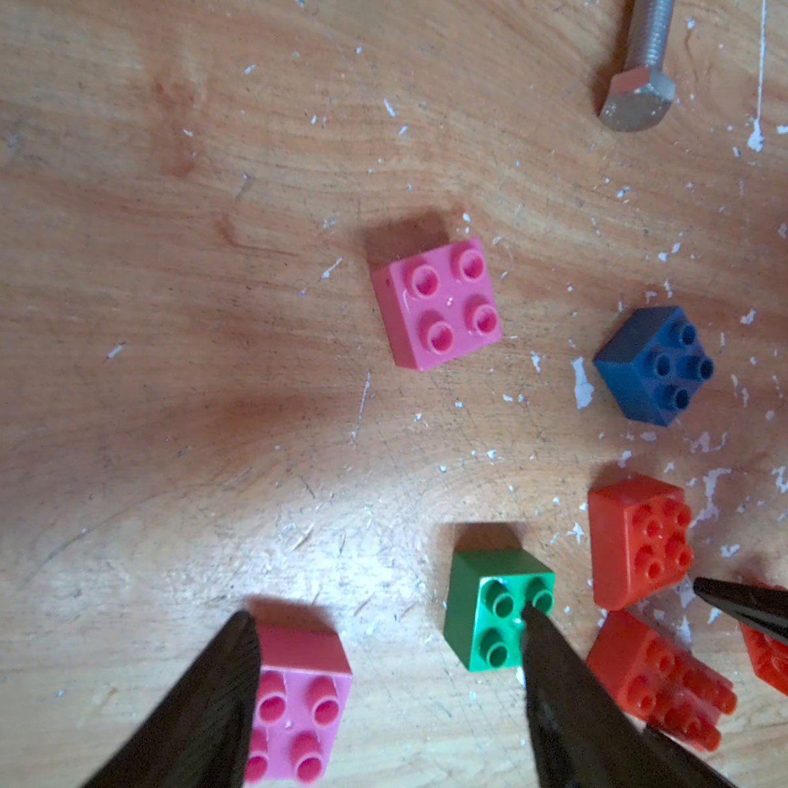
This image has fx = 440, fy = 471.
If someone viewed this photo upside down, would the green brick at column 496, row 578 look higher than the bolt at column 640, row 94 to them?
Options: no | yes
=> yes
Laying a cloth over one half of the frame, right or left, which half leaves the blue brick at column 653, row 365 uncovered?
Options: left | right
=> left
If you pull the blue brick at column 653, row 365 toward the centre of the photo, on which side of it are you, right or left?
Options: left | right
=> left
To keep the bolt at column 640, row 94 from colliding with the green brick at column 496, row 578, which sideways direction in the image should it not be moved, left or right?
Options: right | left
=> left
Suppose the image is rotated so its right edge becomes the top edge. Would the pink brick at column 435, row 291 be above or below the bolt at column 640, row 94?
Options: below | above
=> below
